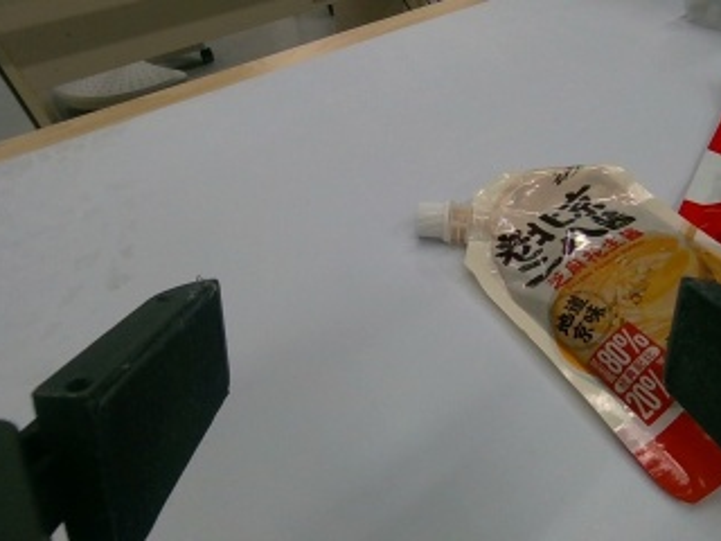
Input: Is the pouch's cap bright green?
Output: No, the cap is white.
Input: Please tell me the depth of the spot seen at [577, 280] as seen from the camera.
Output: ~19.4 centimetres
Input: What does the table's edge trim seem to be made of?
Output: Light wood or wood-look material.
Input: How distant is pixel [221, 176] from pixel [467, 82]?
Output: ~19.6 centimetres
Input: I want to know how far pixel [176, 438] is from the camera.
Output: ~7.9 centimetres
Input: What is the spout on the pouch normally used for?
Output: Squeezing or pouring out the contents.
